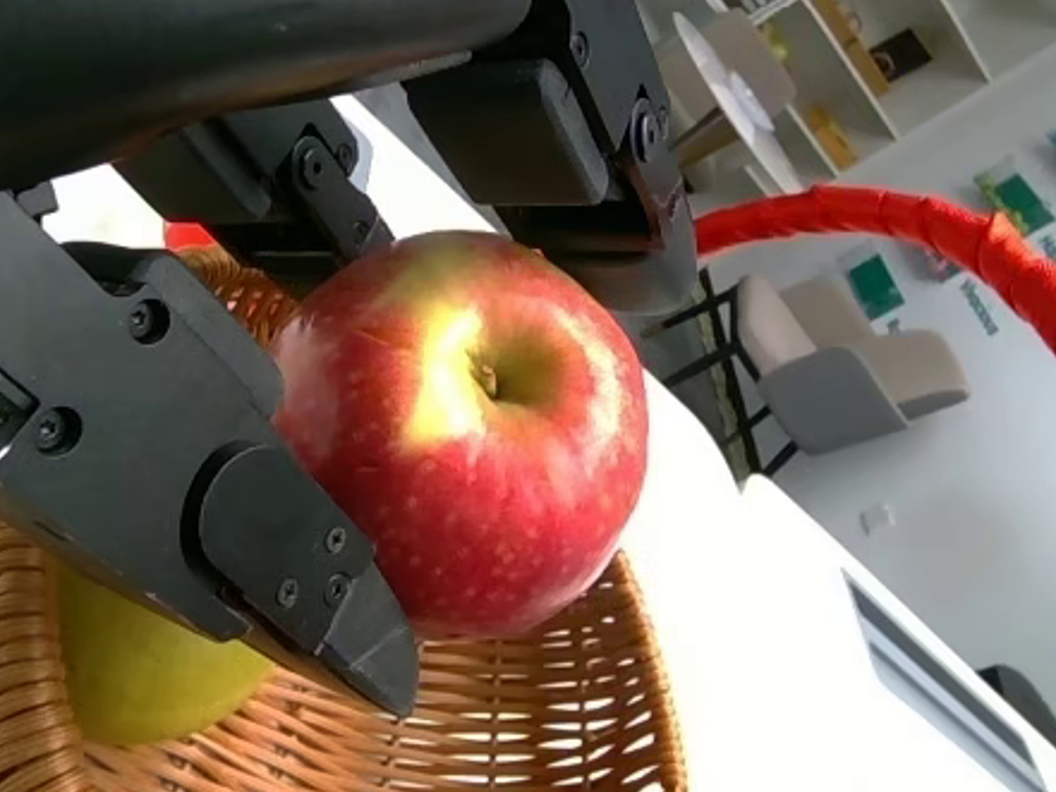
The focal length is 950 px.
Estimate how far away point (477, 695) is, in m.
0.27
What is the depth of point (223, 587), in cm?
10.2
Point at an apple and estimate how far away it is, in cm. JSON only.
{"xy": [470, 462], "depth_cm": 13.4}
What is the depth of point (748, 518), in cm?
61.4
